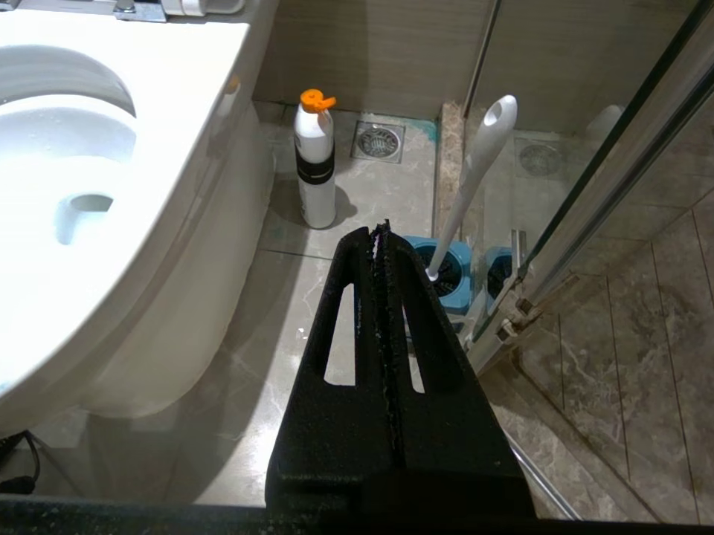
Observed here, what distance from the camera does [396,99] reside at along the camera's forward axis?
1.006 m

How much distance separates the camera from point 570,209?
339 millimetres

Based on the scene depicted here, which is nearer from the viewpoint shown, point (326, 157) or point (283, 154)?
point (326, 157)

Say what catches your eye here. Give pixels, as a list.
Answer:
- toilet brush (472, 178)

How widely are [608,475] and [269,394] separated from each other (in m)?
0.475

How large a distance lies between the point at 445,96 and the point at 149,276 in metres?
0.755

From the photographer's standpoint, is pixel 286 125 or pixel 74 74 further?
pixel 286 125

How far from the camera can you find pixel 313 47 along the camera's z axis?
0.917 m

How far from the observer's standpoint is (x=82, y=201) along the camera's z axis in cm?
60.9

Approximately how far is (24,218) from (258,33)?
14.23 inches

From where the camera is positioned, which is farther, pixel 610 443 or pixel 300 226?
pixel 300 226

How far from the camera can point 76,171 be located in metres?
0.586

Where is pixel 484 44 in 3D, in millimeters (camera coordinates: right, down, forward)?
(217, -383, 833)

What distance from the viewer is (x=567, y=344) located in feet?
2.465

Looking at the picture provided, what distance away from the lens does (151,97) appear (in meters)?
0.446

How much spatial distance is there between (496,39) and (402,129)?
0.944 ft

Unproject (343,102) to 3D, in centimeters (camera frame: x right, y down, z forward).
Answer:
(-3.2, -35.7, 102.9)

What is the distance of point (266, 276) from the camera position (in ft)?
2.711
